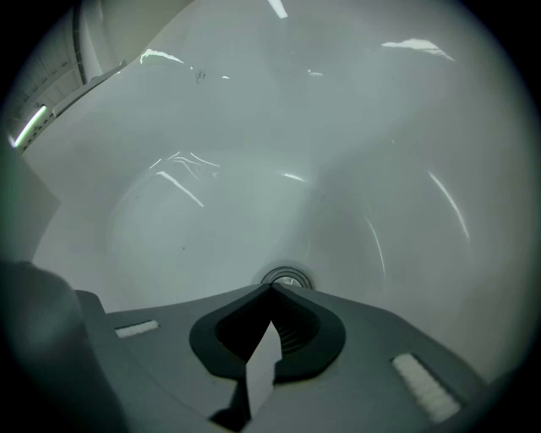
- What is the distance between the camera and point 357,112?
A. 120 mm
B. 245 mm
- A
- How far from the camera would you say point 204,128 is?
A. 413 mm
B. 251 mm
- B
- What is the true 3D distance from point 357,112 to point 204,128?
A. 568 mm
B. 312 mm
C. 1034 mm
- B
